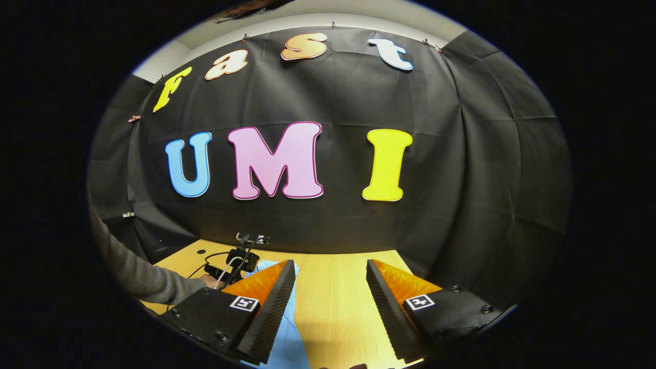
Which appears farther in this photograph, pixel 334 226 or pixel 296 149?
pixel 334 226

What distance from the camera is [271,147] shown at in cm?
53.1

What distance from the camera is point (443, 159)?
1.853ft

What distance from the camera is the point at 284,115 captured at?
51.0 cm

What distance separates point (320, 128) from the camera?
1.734 ft

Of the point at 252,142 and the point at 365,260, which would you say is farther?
the point at 365,260

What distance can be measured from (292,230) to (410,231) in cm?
51.8

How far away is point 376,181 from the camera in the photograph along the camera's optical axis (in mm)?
581

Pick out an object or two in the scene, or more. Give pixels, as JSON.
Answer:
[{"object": "grey sleeve", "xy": [133, 272]}]

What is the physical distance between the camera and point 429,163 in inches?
22.37

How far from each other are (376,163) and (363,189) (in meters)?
0.117

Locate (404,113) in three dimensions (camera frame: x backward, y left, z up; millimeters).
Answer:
(-521, -291, 333)

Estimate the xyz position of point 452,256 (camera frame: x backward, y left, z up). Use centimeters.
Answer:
(-55.9, -59.8, -37.0)

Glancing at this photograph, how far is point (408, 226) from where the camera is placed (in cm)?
64.3

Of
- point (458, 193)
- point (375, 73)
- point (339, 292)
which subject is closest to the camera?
point (339, 292)

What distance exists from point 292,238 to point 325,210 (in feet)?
0.664

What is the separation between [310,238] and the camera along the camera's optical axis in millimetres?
644

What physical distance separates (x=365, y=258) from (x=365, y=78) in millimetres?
832
